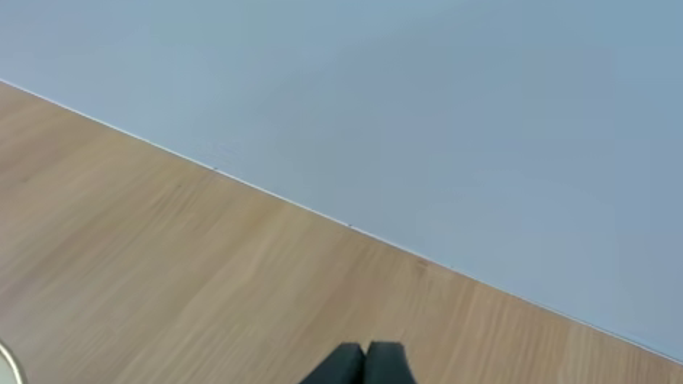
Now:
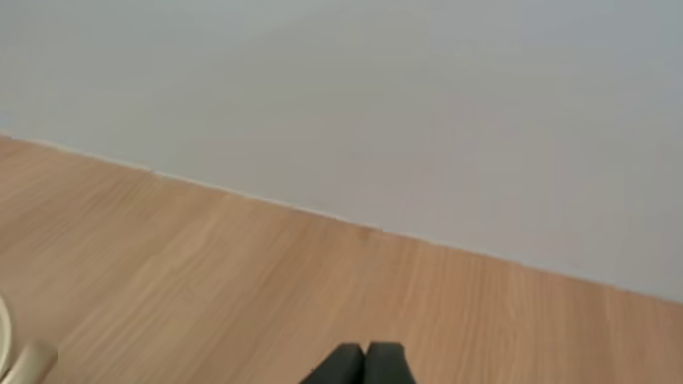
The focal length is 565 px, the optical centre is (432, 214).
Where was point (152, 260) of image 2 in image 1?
[202, 289]
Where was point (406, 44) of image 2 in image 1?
[482, 91]
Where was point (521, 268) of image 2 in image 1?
[583, 329]
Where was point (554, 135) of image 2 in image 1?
[641, 209]
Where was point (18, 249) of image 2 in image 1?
[79, 267]
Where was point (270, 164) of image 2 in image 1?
[329, 184]
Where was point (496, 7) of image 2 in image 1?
[592, 67]
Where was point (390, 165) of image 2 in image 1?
[453, 207]
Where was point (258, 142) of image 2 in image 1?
[318, 162]
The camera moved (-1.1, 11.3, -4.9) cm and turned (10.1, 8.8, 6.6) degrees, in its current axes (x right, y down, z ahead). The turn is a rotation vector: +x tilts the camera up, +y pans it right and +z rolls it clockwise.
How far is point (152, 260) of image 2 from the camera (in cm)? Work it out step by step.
In image 1: (202, 289)
Lens distortion: small
Corrected for the turn = (202, 289) rotated by (-10.1, -8.8, -6.6) degrees = (97, 440)
Parallax in y = 440 - 260 = 180 px
Pixels from centre = 440 - 214 = 226 px
Depth = (focal length * move down - pixels from centre * move ahead) / parallax = (565 * 11.3 - 226 * (-4.9)) / 180 = (6384.5 - (-1107.4)) / 180 = 7491.9 / 180 = 41.6 cm
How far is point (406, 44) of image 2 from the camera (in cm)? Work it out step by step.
In image 1: (482, 91)
Lens distortion: small
Corrected for the turn = (482, 91) rotated by (-10.1, -8.8, -6.6) degrees = (386, 193)
Parallax in y = 193 - 44 = 149 px
Pixels from centre = 193 - 214 = -21 px
Depth = (focal length * move down - pixels from centre * move ahead) / parallax = (565 * 11.3 - (-21) * (-4.9)) / 149 = (6384.5 - 102.9) / 149 = 6281.6 / 149 = 42.2 cm
